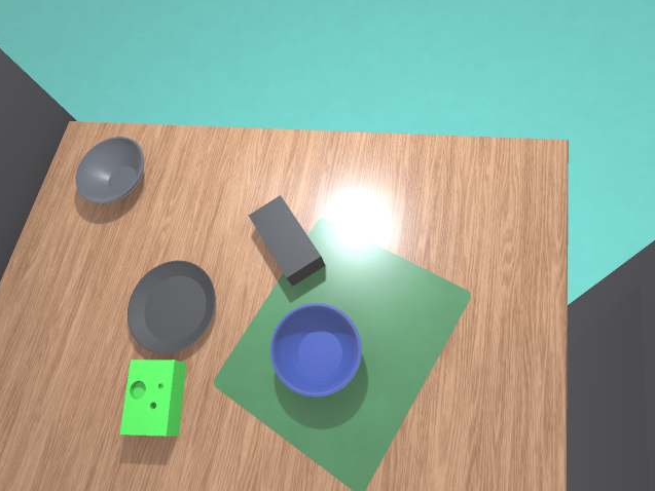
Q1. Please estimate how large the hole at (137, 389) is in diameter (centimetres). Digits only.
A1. 2.3

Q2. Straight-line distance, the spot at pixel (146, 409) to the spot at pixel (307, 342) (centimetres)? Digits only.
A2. 21.9

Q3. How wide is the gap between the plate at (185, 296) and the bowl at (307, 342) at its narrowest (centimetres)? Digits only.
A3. 9.9

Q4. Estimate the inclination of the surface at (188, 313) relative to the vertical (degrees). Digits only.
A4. 90

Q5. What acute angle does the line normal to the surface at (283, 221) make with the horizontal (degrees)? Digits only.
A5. 90

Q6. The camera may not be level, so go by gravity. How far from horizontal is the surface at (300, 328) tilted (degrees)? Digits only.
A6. 44

